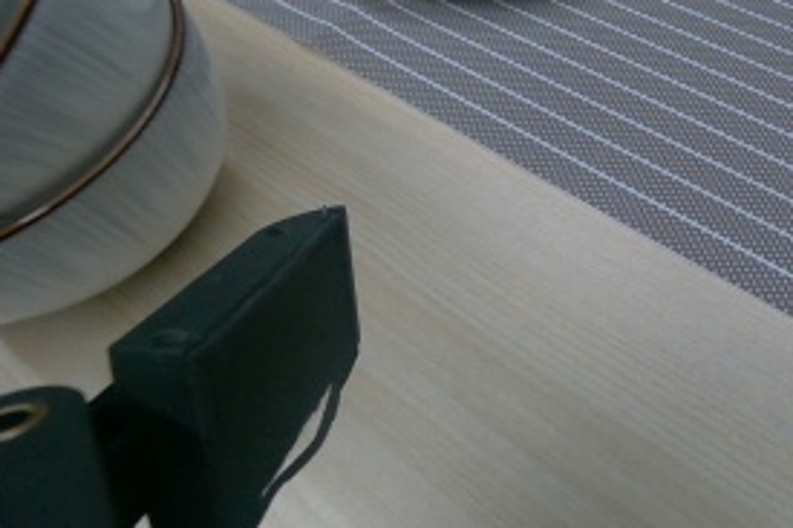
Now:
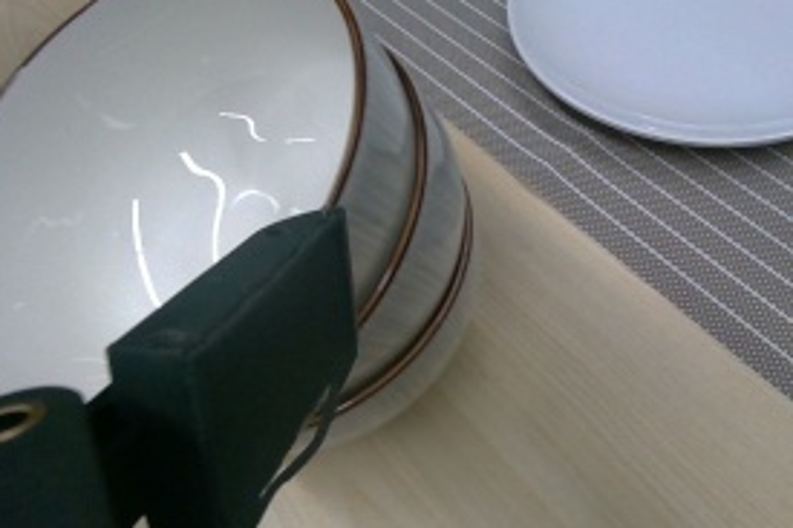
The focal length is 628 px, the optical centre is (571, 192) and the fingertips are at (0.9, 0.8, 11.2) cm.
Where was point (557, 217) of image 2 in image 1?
[344, 73]
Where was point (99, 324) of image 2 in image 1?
out of view
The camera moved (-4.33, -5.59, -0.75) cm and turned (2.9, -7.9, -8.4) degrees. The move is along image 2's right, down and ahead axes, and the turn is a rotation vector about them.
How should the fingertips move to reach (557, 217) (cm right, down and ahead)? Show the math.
Same point in image 1: (344, 73)
Lens distortion: small
Without the rotation = (344, 73) rotated by (-2.9, 7.9, 8.4) degrees = (455, 85)
Disparity in y = 85 − 217 = -132 px
Pixels from centre = 85 − 192 = -107 px
Depth = (focal length × move down − pixels from centre × move ahead) / disparity = (628 × (-5.59) − (-107) × (-0.75)) / (-132) = (-3510.52 − 80.25) / (-132) = -3590.77 / (-132) = 27.2 cm
Right of the camera = (x − centre x) × depth / focal length = (557 − 571) × 27.2 / 628 = -0.6 cm
Down from the camera = (y − centre y) × depth / focal length = (217 − 192) × 27.2 / 628 = 1.1 cm
Offset = (right, down, depth) − fingertips = (-0.6, 1.1, 27.2) − (0.9, 0.8, 11.2) = (-1.5, 0.3, 16.0) cm
Would closing now pinch that exact spot? no
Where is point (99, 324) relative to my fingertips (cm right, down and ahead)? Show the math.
Same point in image 1: out of view, so can't triangulate
Depth by eye ≈ 15.9 cm
Right of the camera ≈ -12.1 cm
Down from the camera ≈ 3.4 cm
Offset = (right, down, depth) − fingertips = (-12.1, 3.4, 15.9) − (0.9, 0.8, 11.2) = (-13.0, 2.6, 4.7) cm
Would closing now pinch that exact spot? no
